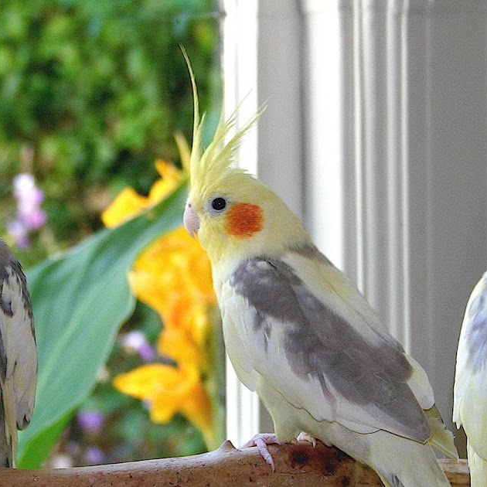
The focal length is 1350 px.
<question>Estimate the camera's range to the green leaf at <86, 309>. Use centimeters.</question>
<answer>Approx. 75 cm.</answer>
